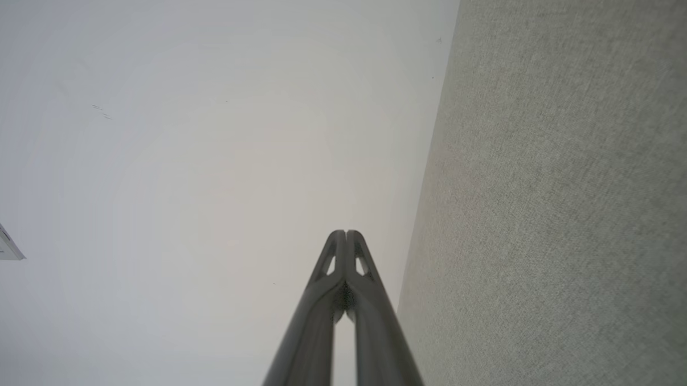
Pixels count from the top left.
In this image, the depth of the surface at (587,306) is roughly 14 cm.
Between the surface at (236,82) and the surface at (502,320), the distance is 52 cm.
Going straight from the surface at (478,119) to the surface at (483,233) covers 10 cm.
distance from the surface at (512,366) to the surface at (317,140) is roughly 45 cm
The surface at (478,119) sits 24 cm from the camera.
